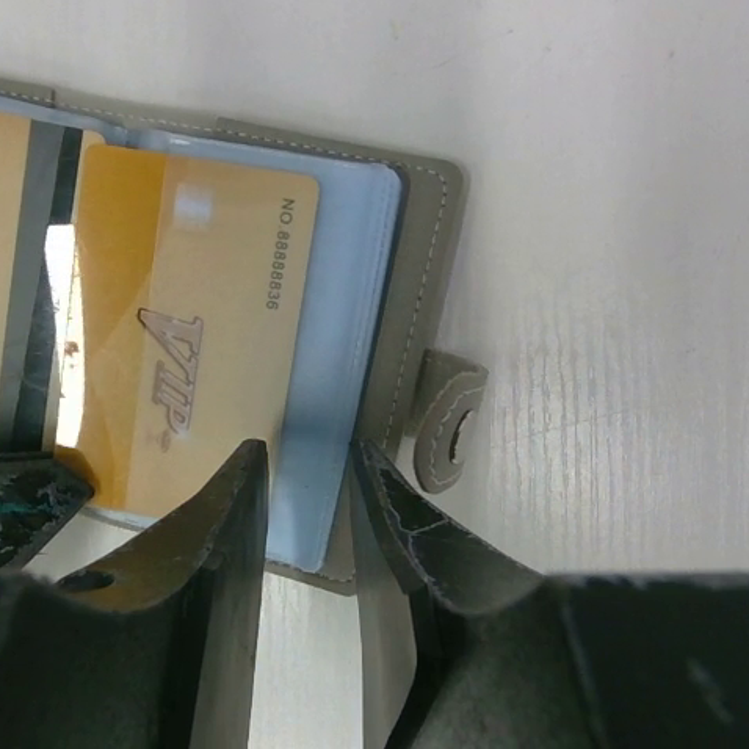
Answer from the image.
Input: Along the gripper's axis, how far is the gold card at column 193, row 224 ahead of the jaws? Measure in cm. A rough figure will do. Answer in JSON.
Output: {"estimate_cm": 4}
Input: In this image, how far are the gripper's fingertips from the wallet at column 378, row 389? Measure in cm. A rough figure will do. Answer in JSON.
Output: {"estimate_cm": 2}
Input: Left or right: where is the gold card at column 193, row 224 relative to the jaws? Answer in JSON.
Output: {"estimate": "left"}
